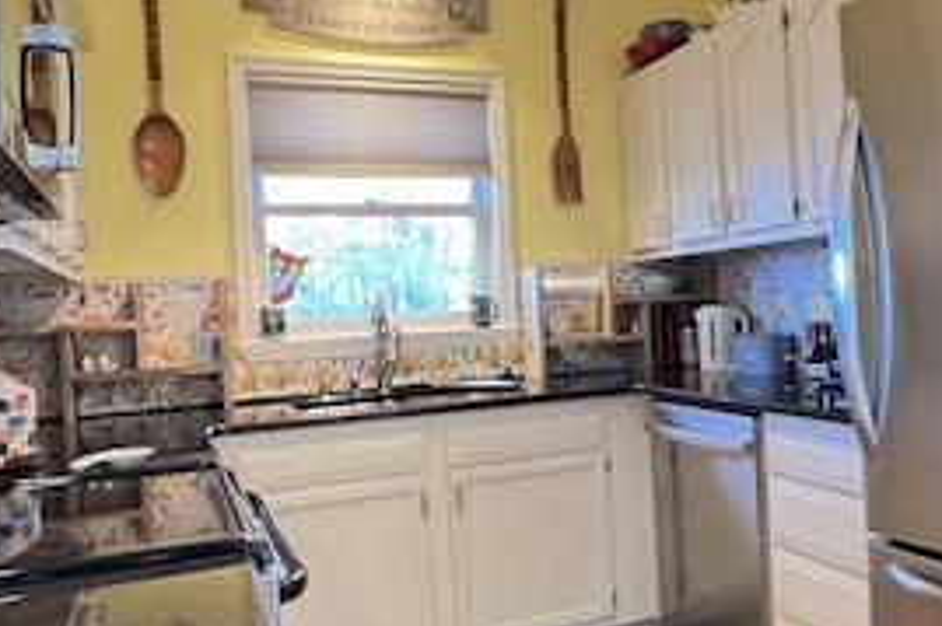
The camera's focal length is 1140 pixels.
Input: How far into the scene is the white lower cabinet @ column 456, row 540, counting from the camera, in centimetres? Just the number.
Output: 334.4
